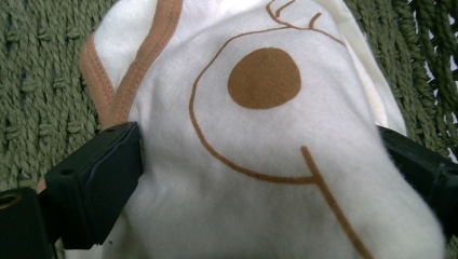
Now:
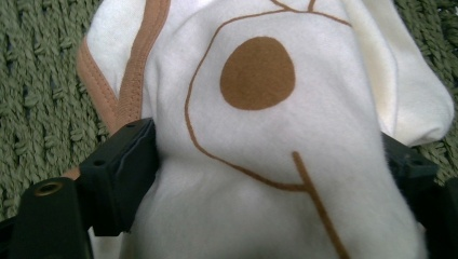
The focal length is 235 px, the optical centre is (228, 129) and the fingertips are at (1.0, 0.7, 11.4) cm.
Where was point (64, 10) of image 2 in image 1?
[74, 0]
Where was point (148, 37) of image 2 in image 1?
[156, 44]
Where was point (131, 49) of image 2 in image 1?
[137, 52]
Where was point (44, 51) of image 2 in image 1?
[49, 38]
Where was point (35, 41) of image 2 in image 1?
[39, 26]
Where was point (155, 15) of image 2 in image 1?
[164, 25]
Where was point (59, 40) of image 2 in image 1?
[67, 29]
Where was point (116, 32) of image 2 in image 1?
[124, 34]
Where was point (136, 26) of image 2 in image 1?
[145, 31]
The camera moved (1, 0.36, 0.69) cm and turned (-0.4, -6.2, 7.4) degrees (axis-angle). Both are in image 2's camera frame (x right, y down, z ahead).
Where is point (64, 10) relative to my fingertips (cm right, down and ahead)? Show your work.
Same point in image 1: (74, 0)
Lens distortion: small
Without the rotation = (74, 0) rotated by (0.4, 6.2, -7.4) degrees = (93, 24)
Disparity in x = 93 - 64 = 29 px
Pixels from centre = 93 - 228 = -135 px
Depth = (focal length * move right - pixels from centre * move ahead) / disparity = (235 * 1 - (-135) * 0.69) / 29 = (235 - (-93.15)) / 29 = 328.15 / 29 = 11.3 cm
Right of the camera = (x - centre x) * depth / focal length = (64 - 228) * 11.3 / 235 = -7.9 cm
Down from the camera = (y - centre y) * depth / focal length = (10 - 129) * 11.3 / 235 = -5.7 cm
Offset = (right, down, depth) - fingertips = (-7.9, -5.7, 11.3) - (1.0, 0.7, 11.4) = (-8.9, -6.4, -0.1) cm
Would the fingertips close on that exact spot? no
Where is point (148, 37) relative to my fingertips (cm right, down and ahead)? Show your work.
Same point in image 1: (156, 44)
Lens distortion: small
Without the rotation = (156, 44) rotated by (0.4, 6.2, -7.4) degrees = (173, 53)
Disparity in x = 173 - 148 = 25 px
Pixels from centre = 173 - 228 = -55 px
Depth = (focal length * move right - pixels from centre * move ahead) / disparity = (235 * 1 - (-55) * 0.69) / 25 = (235 - (-37.95)) / 25 = 272.95 / 25 = 10.9 cm
Right of the camera = (x - centre x) * depth / focal length = (148 - 228) * 10.9 / 235 = -3.7 cm
Down from the camera = (y - centre y) * depth / focal length = (37 - 129) * 10.9 / 235 = -4.3 cm
Offset = (right, down, depth) - fingertips = (-3.7, -4.3, 10.9) - (1.0, 0.7, 11.4) = (-4.7, -5.0, -0.5) cm
Would the fingertips close on that exact spot? no
